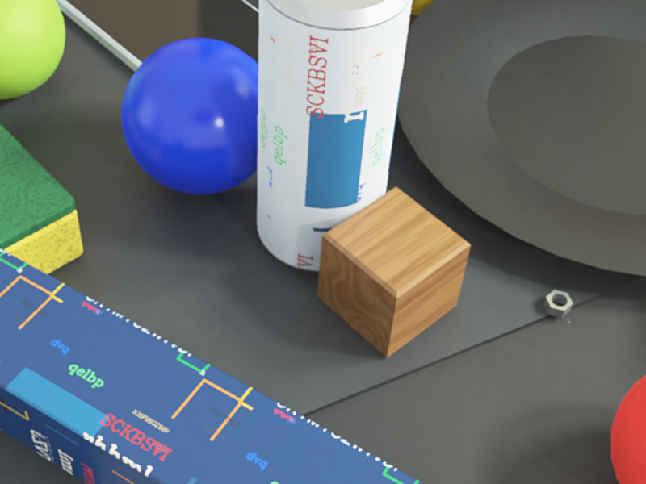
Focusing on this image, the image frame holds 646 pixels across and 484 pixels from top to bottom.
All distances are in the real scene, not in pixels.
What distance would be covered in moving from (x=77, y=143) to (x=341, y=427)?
18.9cm

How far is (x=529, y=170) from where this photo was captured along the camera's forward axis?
0.500 m

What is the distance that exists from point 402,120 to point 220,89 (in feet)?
0.321

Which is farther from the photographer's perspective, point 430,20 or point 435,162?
point 430,20

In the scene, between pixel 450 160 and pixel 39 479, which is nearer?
pixel 39 479

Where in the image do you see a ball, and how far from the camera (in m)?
(194, 116), 0.436 m

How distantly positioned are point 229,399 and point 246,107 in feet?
0.427

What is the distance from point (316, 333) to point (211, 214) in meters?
0.078

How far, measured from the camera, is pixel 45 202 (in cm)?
43.2

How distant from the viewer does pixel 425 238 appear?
16.54 inches

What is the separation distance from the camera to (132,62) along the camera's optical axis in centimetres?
53.2

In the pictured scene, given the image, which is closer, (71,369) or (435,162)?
(71,369)

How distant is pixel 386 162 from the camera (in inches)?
16.83

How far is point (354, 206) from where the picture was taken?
42.8cm

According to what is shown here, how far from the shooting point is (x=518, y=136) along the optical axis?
0.515 meters

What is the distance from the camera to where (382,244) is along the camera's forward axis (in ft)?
1.368

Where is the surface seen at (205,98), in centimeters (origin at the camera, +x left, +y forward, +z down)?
(4.7, 43.7, -5.8)

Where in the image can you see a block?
[391, 270]

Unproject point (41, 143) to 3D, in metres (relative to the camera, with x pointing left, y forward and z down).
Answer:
(0.129, 0.501, -0.045)
